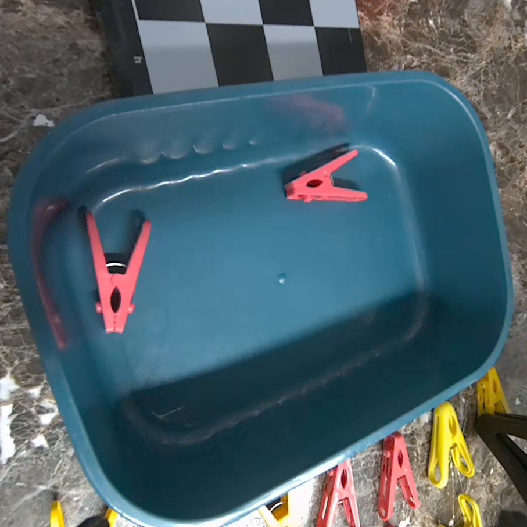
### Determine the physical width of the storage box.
164 mm

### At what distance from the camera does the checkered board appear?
201 mm

